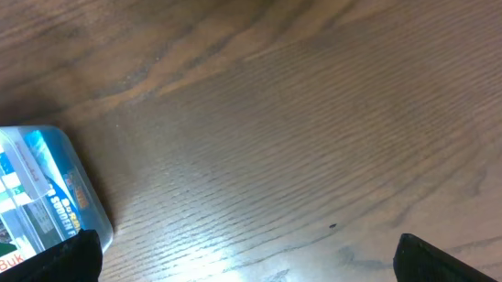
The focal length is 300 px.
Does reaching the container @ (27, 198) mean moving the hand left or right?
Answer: Left
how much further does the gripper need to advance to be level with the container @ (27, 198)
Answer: About 0.090 metres
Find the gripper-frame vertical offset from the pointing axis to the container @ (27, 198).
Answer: Down by 0.040 metres
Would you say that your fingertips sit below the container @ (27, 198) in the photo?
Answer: Yes
